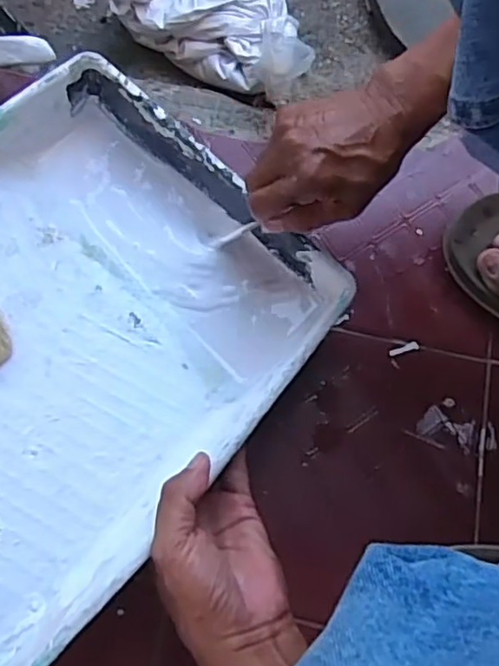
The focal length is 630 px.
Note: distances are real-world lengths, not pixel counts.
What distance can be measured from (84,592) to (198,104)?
1.296 ft

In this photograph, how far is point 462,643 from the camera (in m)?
0.178

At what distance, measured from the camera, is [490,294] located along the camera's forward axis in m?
0.494

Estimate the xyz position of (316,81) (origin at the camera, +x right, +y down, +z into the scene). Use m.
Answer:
(0.067, -0.252, 0.593)

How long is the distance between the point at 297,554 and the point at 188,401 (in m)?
0.128

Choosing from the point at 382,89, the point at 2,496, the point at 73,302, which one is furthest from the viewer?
the point at 73,302

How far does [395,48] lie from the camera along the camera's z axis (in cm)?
59.8

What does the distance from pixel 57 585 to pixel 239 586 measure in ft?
0.354

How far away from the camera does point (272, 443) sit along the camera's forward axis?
1.616 ft

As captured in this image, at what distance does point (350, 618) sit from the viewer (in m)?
0.174

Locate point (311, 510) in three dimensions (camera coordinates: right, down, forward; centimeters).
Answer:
(4.4, 12.0, 48.0)

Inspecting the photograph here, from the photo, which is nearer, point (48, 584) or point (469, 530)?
point (48, 584)

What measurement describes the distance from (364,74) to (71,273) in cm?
35.1

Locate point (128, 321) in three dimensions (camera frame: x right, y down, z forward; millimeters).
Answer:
(-87, -11, 458)

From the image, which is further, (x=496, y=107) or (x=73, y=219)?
(x=73, y=219)

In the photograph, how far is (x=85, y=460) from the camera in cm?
42.0

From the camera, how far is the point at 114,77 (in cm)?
45.5

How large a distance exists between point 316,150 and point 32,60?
0.290 meters

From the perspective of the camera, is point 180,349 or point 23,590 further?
point 180,349

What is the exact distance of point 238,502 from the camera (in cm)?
41.5

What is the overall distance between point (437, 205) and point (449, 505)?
0.232 metres

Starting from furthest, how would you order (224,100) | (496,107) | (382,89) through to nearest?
1. (224,100)
2. (382,89)
3. (496,107)

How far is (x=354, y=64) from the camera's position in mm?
596
